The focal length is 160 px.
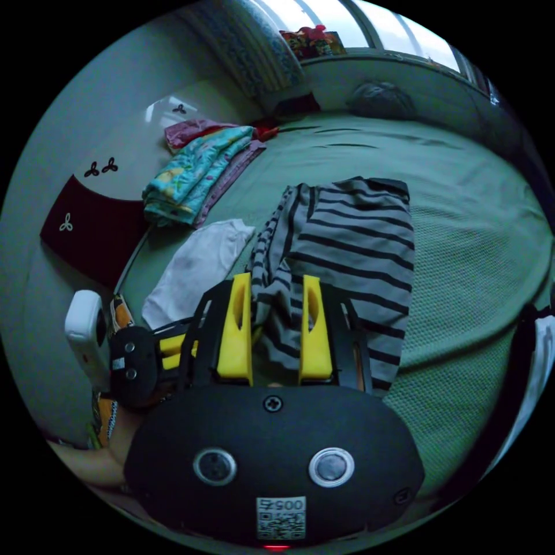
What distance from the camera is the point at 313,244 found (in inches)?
8.56

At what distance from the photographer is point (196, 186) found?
1.392ft

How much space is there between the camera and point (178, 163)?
46.1cm

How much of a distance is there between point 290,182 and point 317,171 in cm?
7.8

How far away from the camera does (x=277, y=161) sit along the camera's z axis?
478 mm

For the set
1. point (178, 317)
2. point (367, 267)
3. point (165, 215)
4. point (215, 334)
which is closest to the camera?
point (215, 334)

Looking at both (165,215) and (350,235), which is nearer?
(350,235)

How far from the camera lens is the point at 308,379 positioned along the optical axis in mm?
61

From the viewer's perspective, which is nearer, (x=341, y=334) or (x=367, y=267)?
(x=341, y=334)

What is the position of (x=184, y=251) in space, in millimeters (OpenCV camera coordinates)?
(-265, -87, 403)

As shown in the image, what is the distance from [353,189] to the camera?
0.241m

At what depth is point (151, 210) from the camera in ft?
1.363

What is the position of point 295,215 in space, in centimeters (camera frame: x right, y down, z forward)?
(2.8, -11.1, 25.7)

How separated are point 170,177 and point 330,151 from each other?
1.726ft

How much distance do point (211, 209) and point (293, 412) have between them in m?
0.576

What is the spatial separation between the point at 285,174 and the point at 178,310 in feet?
1.529

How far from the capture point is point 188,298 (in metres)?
0.335

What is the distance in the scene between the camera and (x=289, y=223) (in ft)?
0.838

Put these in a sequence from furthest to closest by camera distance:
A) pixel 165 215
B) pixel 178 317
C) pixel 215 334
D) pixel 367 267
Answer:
pixel 165 215 > pixel 178 317 > pixel 367 267 > pixel 215 334

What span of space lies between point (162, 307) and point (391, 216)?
1.726 ft

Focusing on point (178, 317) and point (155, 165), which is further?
point (155, 165)

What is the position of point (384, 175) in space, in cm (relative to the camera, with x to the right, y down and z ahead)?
(24.4, -24.6, 27.8)

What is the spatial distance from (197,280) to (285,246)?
0.733 ft
